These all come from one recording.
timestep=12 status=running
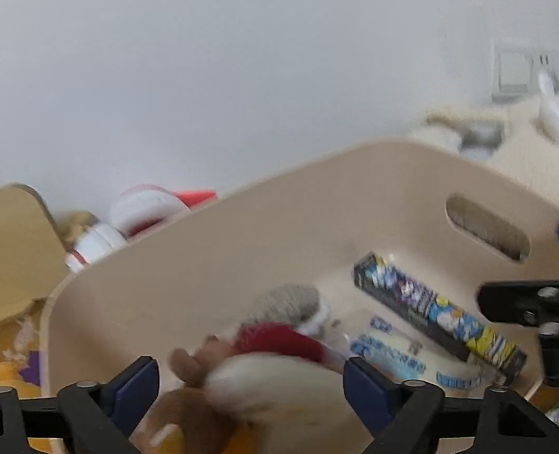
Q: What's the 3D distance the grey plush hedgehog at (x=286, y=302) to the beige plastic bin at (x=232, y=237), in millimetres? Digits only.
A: 59
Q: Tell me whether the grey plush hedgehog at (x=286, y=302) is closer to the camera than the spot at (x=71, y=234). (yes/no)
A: yes
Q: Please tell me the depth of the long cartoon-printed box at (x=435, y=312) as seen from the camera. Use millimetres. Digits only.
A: 267
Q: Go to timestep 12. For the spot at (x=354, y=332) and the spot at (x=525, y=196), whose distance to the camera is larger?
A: spot at (x=354, y=332)
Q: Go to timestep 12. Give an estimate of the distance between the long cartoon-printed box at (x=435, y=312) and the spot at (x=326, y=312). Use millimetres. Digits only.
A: 82
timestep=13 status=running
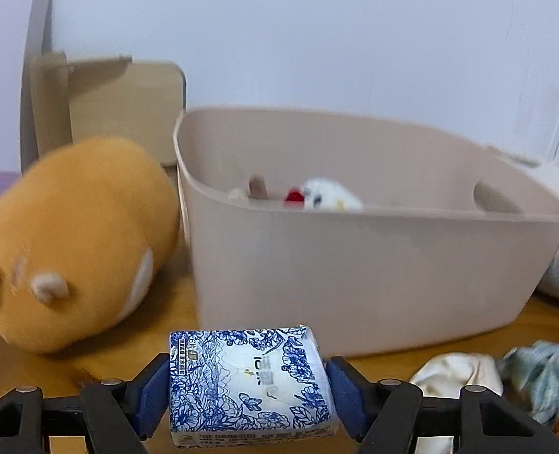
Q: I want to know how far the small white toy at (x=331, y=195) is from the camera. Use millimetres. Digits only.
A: 287
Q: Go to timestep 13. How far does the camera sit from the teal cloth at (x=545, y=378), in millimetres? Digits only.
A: 191
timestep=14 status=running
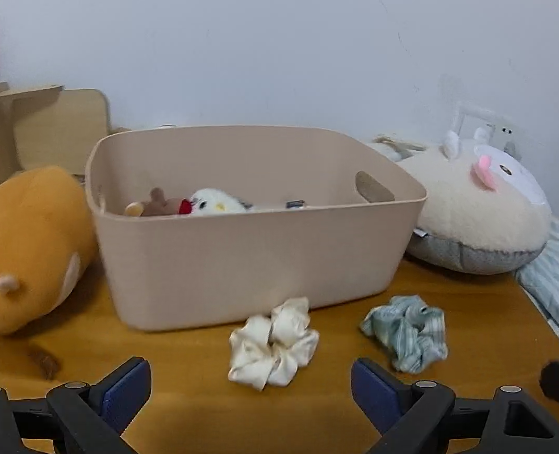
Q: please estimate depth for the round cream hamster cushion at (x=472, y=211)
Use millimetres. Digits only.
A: 379
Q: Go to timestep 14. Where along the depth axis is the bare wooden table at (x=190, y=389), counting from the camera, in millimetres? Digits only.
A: 262
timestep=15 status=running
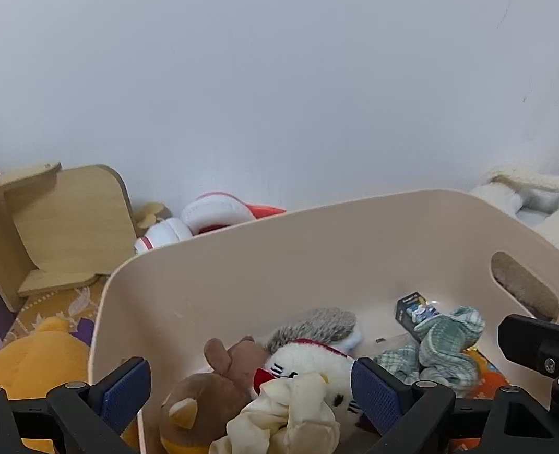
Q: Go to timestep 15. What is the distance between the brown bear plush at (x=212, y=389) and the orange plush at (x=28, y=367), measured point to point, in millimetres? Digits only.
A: 109
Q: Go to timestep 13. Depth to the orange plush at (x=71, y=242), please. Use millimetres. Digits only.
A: 181
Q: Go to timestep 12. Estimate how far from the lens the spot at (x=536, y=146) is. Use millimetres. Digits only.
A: 267
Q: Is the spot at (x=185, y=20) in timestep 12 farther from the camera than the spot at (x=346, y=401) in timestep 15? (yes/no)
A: yes
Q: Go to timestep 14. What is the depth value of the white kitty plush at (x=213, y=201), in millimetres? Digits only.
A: 359
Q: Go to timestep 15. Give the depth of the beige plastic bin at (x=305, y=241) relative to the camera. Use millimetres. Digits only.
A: 292
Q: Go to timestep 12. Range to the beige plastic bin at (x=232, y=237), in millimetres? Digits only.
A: 264
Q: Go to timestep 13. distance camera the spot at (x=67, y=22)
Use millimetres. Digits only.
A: 440
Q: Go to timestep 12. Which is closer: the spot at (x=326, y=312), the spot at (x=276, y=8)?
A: spot at (x=326, y=312)
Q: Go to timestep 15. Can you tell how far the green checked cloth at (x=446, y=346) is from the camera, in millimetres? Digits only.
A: 199
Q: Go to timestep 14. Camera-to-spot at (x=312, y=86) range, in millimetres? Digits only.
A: 573
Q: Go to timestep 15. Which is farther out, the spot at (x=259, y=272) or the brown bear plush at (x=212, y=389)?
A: spot at (x=259, y=272)
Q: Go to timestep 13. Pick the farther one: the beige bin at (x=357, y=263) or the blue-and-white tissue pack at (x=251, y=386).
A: beige bin
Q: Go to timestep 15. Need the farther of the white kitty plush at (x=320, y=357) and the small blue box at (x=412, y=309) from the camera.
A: small blue box
